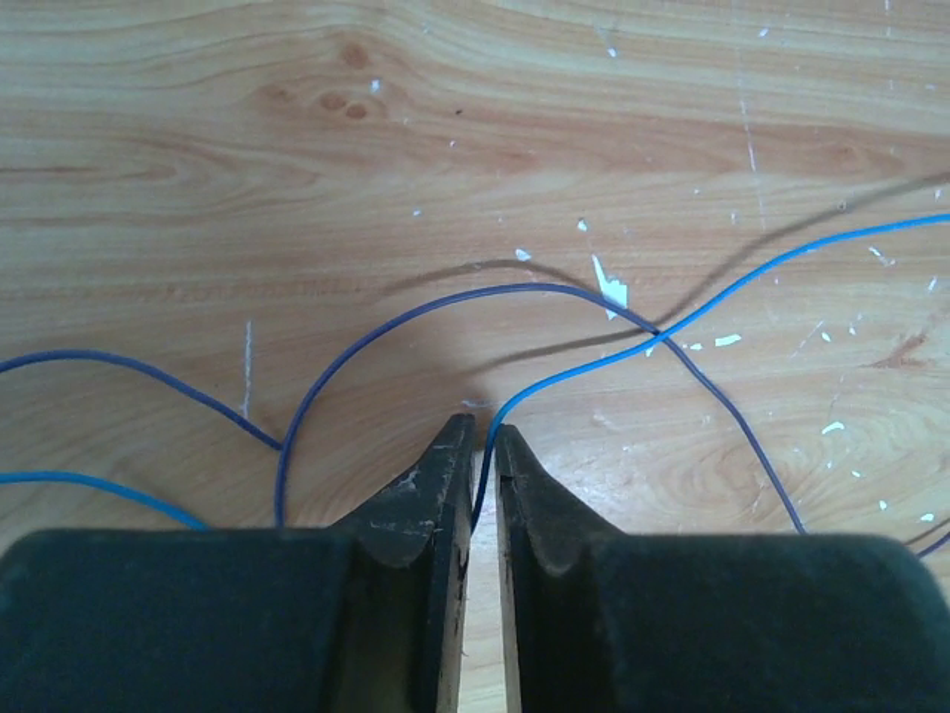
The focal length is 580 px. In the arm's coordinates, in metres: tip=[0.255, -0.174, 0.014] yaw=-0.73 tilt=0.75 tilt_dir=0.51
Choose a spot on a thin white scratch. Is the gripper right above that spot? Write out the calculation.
Thin white scratch: at (248, 327)
Where the gripper would land: (477, 429)
Error right in the image: about -0.054 m
Error up in the image: about 0.028 m
Image right, in the arm's axes = (cos(yaw), sin(yaw)) = (cos(-0.73), sin(-0.73)) = (0.745, -0.667)
Image up, in the arm's axes = (-sin(yaw), cos(yaw)) = (0.667, 0.745)
Move = error right * image right + error up * image up = -0.054 * (0.745, -0.667) + 0.028 * (0.667, 0.745) = (-0.022, 0.057) m
New position = tip + move = (0.255, -0.174) + (-0.022, 0.057) = (0.233, -0.117) m
Distance to move = sqrt((-0.022)^2 + 0.057^2) = 0.061 m
Lined up (within 0.02 m)? 0.061 >= 0.02, so no
